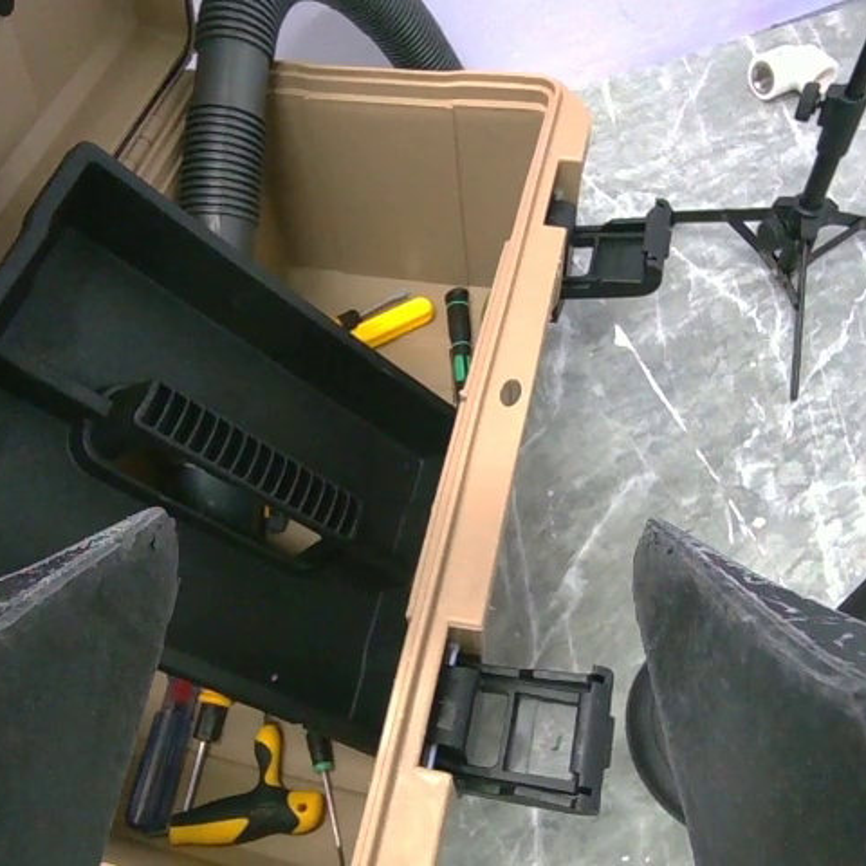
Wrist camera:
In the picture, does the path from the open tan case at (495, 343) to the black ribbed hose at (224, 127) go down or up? up
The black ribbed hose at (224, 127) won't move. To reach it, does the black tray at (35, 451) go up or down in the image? up
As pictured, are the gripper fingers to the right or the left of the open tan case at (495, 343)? left
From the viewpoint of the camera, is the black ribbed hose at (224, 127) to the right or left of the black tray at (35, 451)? right
